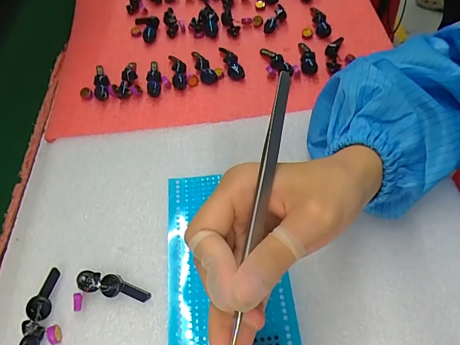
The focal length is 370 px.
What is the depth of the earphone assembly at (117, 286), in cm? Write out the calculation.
Endpoints: (76, 282), (151, 294)
True size ≈ 5.3 cm
Apparent size = √((151 − 76)² + (294 − 282)²) = 76 px
Depth = focal length × true size / apparent size = 370 × 5.3 / 76 = 25.8 cm
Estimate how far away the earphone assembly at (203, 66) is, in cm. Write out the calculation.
Endpoints: (192, 51), (213, 84)
True size ≈ 4.0 cm
Apparent size = √((213 − 192)² + (84 − 51)²) = 39 px
Depth = focal length × true size / apparent size = 370 × 4.0 / 39 = 37.9 cm
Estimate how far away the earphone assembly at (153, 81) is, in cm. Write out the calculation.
Endpoints: (152, 61), (155, 98)
True size ≈ 3.7 cm
Apparent size = √((155 − 152)² + (98 − 61)²) = 37 px
Depth = focal length × true size / apparent size = 370 × 3.7 / 37 = 37.0 cm
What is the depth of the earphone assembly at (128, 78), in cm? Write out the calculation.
Endpoints: (133, 62), (122, 99)
True size ≈ 3.9 cm
Apparent size = √((133 − 122)² + (99 − 62)²) = 39 px
Depth = focal length × true size / apparent size = 370 × 3.9 / 39 = 37.0 cm
